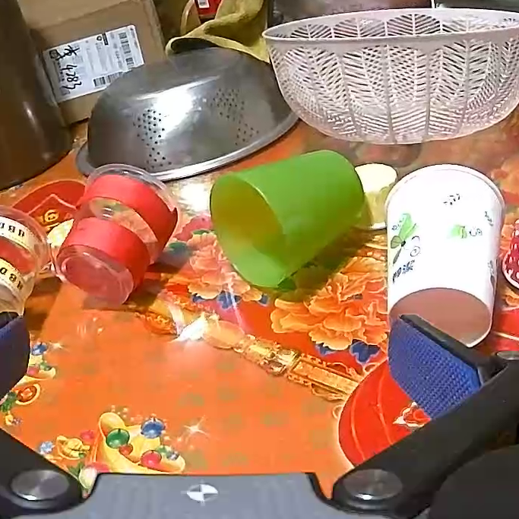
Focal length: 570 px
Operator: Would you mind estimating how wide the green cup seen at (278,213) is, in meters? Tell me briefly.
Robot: 0.062 meters or so.
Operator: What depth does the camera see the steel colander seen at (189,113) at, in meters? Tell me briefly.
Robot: About 0.518 meters.
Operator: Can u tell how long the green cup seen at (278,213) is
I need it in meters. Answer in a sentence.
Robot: I'd put the green cup seen at (278,213) at 0.094 meters.
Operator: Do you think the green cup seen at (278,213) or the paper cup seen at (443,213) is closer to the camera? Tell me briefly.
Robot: Going with the paper cup.
